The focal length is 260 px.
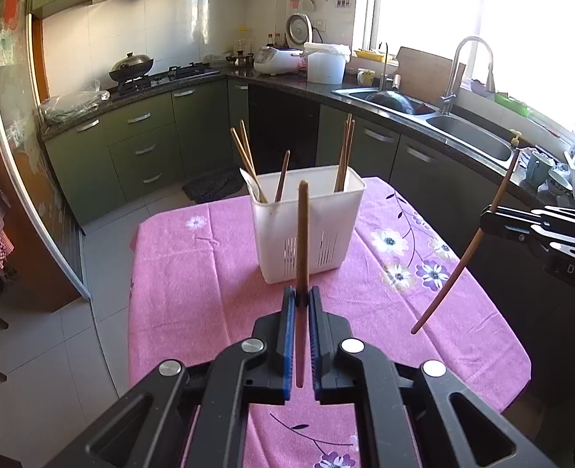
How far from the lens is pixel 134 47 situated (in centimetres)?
133.8

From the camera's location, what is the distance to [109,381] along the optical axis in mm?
816

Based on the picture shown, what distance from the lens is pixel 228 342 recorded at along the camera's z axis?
0.324 m

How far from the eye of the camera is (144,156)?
148.1 cm

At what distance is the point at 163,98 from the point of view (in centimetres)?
133.2

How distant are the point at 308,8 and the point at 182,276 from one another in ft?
6.223

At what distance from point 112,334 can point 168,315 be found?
0.992 m

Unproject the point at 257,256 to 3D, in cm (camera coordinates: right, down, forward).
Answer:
(-4.6, 3.5, 40.5)

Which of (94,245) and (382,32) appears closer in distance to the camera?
(382,32)

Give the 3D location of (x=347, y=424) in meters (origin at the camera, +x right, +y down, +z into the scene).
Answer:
(0.068, 0.224, 0.244)

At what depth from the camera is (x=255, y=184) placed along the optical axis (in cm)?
30.6

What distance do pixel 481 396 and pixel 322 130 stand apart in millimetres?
1099

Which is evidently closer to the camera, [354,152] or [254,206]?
[254,206]

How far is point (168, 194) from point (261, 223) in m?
1.744

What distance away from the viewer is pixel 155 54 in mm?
1483

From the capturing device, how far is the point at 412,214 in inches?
20.76

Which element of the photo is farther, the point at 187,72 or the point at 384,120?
the point at 187,72

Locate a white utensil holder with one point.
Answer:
(309,233)
